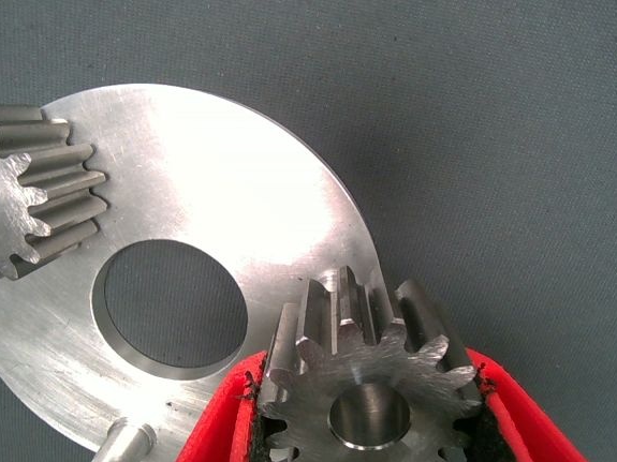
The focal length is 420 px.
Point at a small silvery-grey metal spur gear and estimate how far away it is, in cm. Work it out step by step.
Position in the image: (370, 398)
Endpoints: (268, 359), (478, 409)
Apparent size = √((478 − 268)² + (409 − 359)²) = 216 px
Real size ≈ 3.9 cm
Distance = focal length × real size ÷ apparent size = 420 × 3.9 ÷ 216 = 7.6 cm
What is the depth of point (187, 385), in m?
0.141
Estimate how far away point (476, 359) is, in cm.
8.2
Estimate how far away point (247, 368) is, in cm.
8.3
